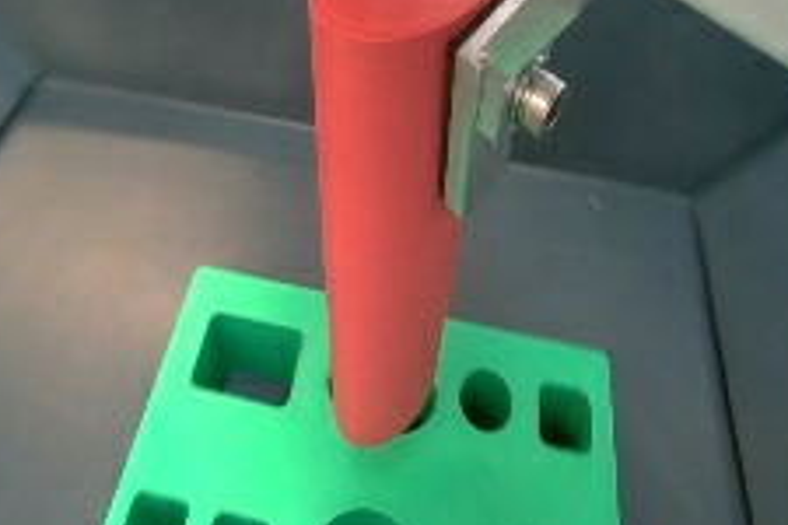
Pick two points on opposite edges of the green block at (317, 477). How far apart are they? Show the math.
Physical size: about 23.2 cm
Edges: (124, 477), (614, 477)
Size in pixels = 614 - 124 = 490 px
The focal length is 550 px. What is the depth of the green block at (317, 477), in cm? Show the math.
Depth = focal length * physical size / size in pixels = 550 * 23.2 / 490 = 26.0 cm
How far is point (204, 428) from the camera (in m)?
0.27
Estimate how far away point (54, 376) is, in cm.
33.2
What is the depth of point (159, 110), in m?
0.45
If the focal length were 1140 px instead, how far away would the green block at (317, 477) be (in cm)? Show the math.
Depth = focal length * physical size / size in pixels = 1140 * 23.2 / 490 = 54.0 cm
